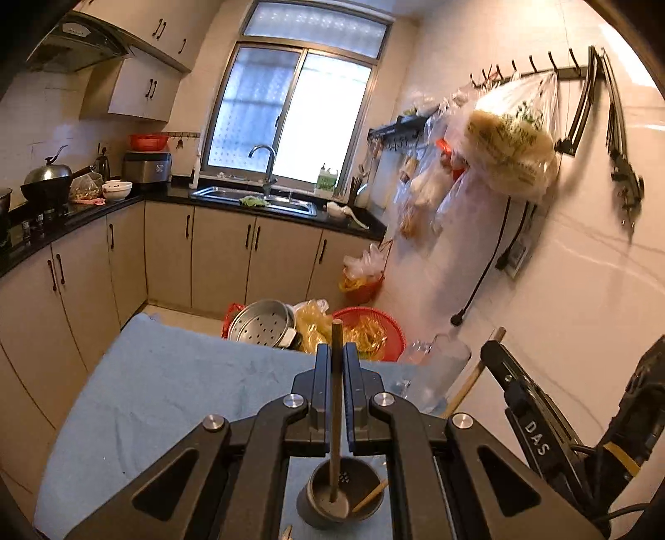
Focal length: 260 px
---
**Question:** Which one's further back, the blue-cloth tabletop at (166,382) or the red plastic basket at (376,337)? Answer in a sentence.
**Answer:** Of the blue-cloth tabletop at (166,382) and the red plastic basket at (376,337), the one farther from the camera is the red plastic basket.

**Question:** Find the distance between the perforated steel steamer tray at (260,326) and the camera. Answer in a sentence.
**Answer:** The depth at the perforated steel steamer tray at (260,326) is 34.1 inches.

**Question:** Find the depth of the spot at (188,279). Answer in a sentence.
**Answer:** The z-distance from the camera to the spot at (188,279) is 55.8 inches.

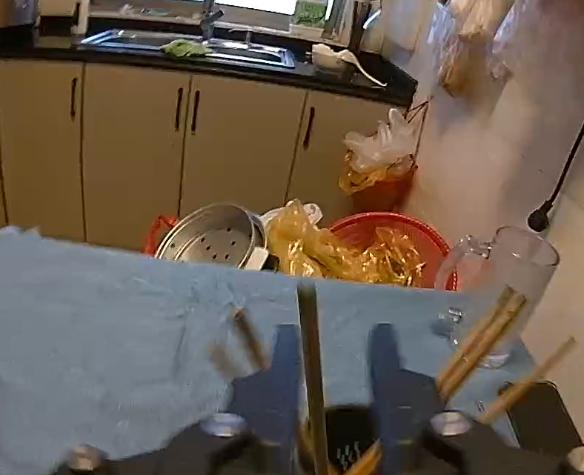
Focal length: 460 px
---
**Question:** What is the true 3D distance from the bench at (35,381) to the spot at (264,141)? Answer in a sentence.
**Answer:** Measured point to point, the bench at (35,381) and the spot at (264,141) are 47.2 inches apart.

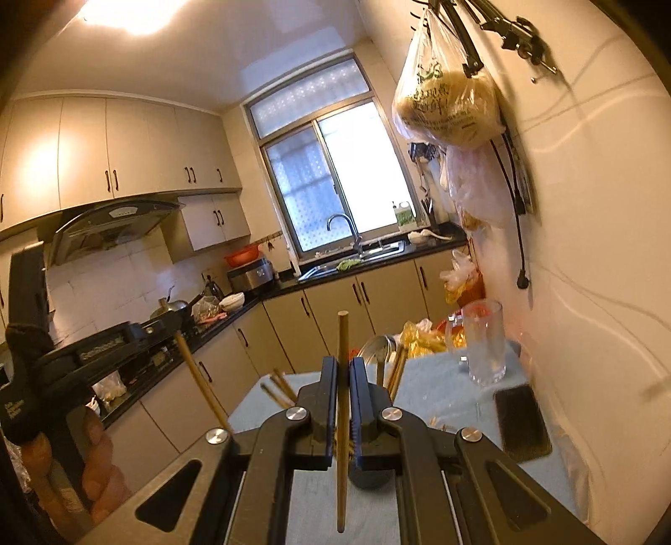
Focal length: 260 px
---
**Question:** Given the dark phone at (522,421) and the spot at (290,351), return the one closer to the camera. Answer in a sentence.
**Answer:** Between the dark phone at (522,421) and the spot at (290,351), the lens is nearest to the dark phone at (522,421).

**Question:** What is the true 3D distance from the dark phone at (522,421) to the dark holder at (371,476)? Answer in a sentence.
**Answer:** The straight-line distance between the dark phone at (522,421) and the dark holder at (371,476) is 10.1 inches.

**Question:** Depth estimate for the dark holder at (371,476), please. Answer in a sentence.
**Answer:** The image puts the dark holder at (371,476) at a depth of 11.8 inches.

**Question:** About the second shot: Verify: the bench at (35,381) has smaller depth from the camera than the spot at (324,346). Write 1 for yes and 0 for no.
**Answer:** 1

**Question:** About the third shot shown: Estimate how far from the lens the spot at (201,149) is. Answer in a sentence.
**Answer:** The z-distance from the camera to the spot at (201,149) is 64.4 inches.

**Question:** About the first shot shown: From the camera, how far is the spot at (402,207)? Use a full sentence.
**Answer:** The distance from the camera to the spot at (402,207) comes out to 42.1 inches.

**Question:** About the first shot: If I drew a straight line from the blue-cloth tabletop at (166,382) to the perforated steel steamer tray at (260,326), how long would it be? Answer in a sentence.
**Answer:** Between the blue-cloth tabletop at (166,382) and the perforated steel steamer tray at (260,326), the distance is 20.6 inches.

